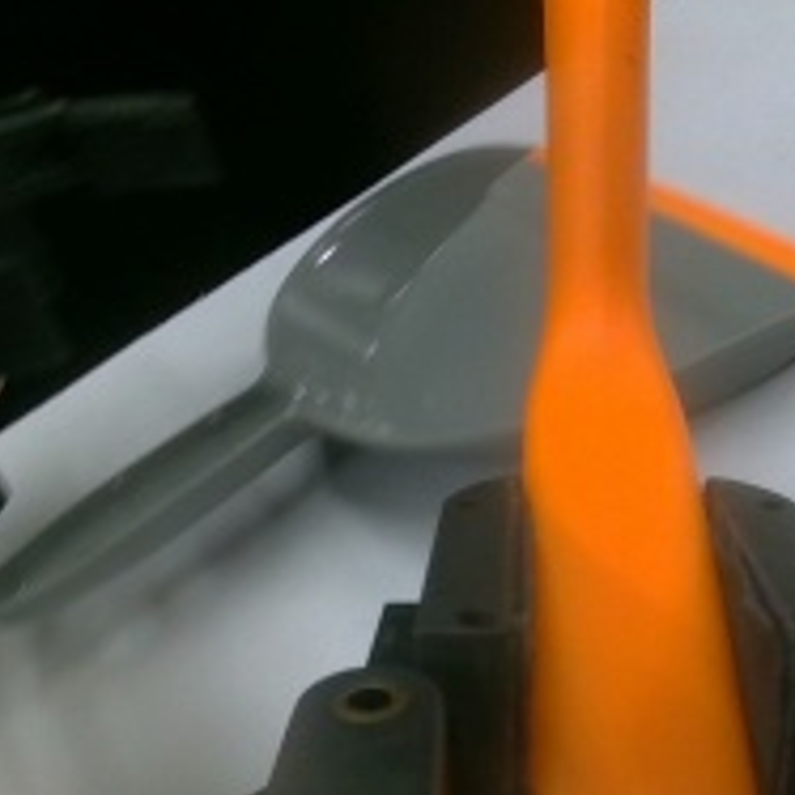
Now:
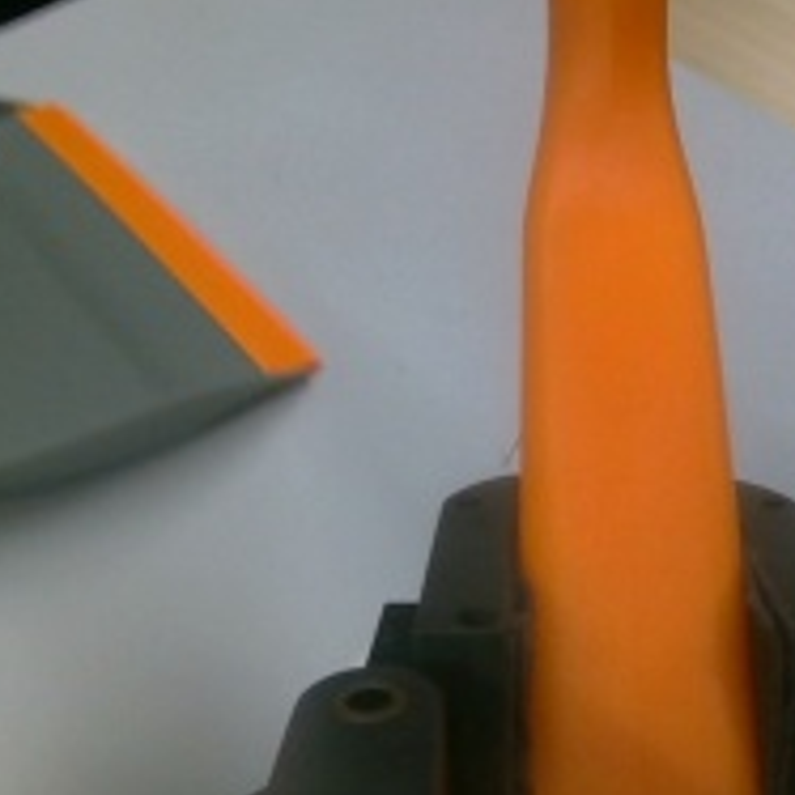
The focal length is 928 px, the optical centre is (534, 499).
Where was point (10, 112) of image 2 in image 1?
[525, 155]
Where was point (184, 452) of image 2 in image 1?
[773, 380]
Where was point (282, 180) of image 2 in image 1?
[793, 154]
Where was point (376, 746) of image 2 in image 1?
on the gripper
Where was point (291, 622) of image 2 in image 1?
out of view
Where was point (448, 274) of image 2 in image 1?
out of view
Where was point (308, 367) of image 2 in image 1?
out of view
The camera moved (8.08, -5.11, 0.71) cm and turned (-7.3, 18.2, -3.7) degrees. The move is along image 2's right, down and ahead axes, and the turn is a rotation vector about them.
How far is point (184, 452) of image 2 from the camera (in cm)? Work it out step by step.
Match in image 1: (773, 380)
Lens distortion: small
Without the rotation = (773, 380) rotated by (7.3, -18.2, 3.7) degrees = (486, 268)
Parallax in x = 486 − 184 = 302 px
Pixels from centre = 486 − 534 = -48 px
Depth = (focal length × move right − pixels from centre × move ahead) / parallax = (928 × 8.08 − (-48) × 0.71) / 302 = (7498.24 − (-34.08)) / 302 = 7532.32 / 302 = 24.9 cm
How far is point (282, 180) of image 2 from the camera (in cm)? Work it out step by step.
Match in image 1: (793, 154)
Lens distortion: small
Without the rotation = (793, 154) rotated by (7.3, -18.2, 3.7) degrees = (523, 38)
Parallax in x = 523 − 282 = 241 px
Pixels from centre = 523 − 534 = -11 px
Depth = (focal length × move right − pixels from centre × move ahead) / parallax = (928 × 8.08 − (-11) × 0.71) / 241 = (7498.24 − (-7.81)) / 241 = 7506.05 / 241 = 31.1 cm
